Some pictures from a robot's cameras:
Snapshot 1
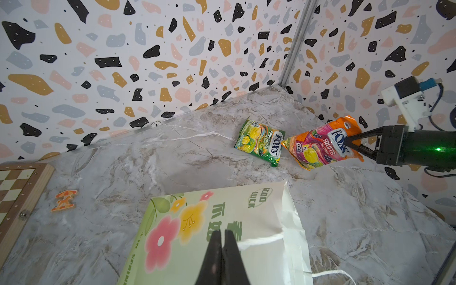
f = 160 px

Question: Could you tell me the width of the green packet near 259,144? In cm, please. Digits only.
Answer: 14.0

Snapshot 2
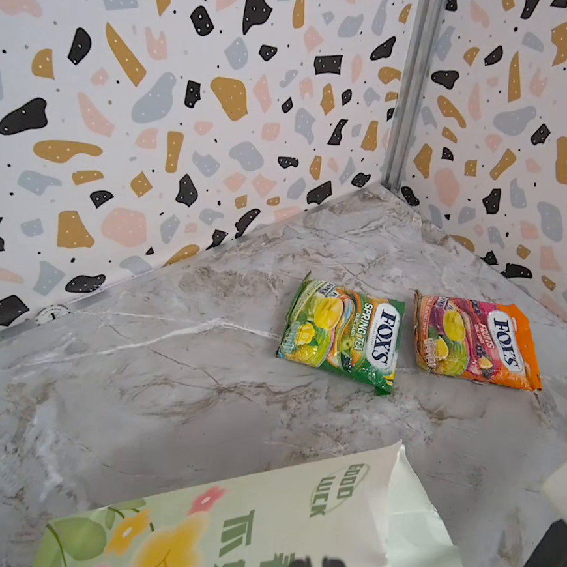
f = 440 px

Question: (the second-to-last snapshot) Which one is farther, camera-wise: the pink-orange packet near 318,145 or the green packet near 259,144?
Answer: green packet

